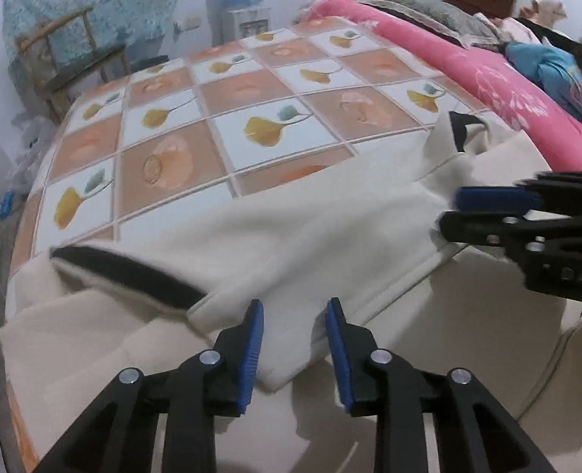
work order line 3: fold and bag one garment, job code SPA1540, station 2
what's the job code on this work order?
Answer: the job code is SPA1540.
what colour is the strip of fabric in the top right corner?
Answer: it's mostly pink.
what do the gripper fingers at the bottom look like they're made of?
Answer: black plastic, probably
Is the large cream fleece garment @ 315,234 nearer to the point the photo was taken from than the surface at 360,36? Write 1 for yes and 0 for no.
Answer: 1
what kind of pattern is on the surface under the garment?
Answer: it's a checked, tile-like pattern with little leaf or plant shapes in some of the squares.
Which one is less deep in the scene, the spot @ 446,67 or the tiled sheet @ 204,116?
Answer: The tiled sheet is closest.
